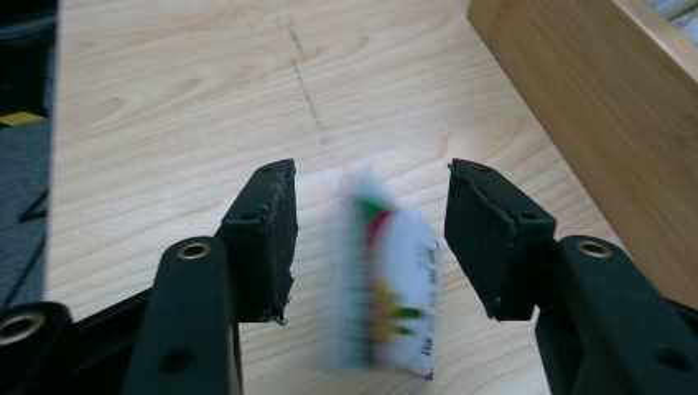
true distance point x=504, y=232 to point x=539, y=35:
16.5 centimetres
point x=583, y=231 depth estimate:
17.7 centimetres
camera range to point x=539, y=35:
19.4 centimetres
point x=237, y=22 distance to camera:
25.7 centimetres
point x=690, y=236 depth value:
14.2 centimetres
